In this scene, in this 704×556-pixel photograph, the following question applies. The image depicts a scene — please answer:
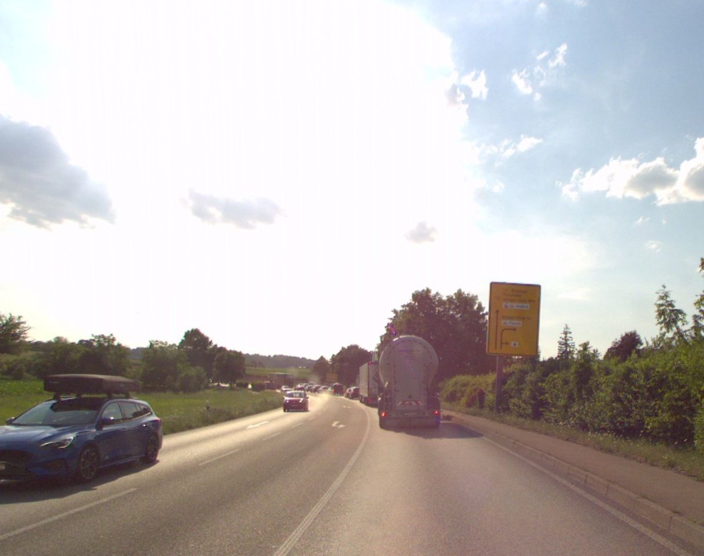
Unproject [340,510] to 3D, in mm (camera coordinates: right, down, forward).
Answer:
(-154, 2942, 6881)

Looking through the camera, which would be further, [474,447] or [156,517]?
[474,447]

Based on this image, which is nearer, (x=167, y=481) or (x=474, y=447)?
(x=167, y=481)

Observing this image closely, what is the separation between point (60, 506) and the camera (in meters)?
7.66

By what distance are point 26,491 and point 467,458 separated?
8.28m

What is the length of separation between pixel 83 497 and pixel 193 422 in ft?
52.8

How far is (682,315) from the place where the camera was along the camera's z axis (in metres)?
16.8

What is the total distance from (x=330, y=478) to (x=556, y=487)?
12.9ft

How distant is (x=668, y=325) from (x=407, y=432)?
9.60m

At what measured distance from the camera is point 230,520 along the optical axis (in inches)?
259

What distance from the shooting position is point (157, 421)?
12.9 m

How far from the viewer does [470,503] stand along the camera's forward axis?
23.2ft

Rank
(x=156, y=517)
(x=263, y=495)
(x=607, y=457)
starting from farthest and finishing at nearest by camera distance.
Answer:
1. (x=607, y=457)
2. (x=263, y=495)
3. (x=156, y=517)

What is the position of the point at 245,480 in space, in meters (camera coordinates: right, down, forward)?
(-1.87, 3.54, 9.79)

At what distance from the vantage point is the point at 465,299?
58.8 meters

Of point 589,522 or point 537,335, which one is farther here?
point 537,335

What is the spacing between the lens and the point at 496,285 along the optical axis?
2710 cm

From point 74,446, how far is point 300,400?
3128 cm

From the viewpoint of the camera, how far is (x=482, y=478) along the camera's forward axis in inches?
356

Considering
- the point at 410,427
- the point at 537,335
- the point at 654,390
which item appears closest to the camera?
the point at 654,390

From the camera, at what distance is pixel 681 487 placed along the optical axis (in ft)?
22.6

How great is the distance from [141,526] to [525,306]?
2325cm

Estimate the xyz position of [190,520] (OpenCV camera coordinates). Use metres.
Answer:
(-1.93, 2.87, 6.59)
